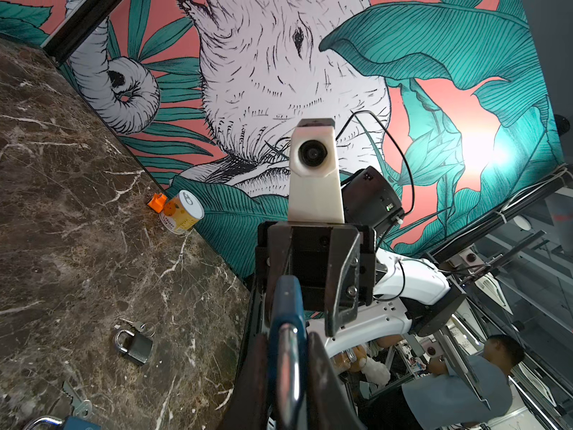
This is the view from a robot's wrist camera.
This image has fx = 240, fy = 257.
Is pixel x=115, y=357 nearer the camera than pixel x=443, y=253, or is it the reverse? Pixel x=115, y=357.
i need the depth for pixel x=243, y=124
(in millimeters) About 633 mm.
Which object lies further away from the lens, pixel x=187, y=267 or pixel x=125, y=124? Pixel x=125, y=124.
Need depth of pixel x=476, y=213 from the camera. (in millimeters) About 737 mm.
In this picture, how far from the camera is pixel x=32, y=97, in millimeters? About 416 mm.
Distance of pixel x=443, y=253 relative to pixel x=476, y=213, in millimeters? About 148 mm.
Can you measure pixel x=187, y=267 to pixel x=125, y=124, in millimeters? About 403 mm.
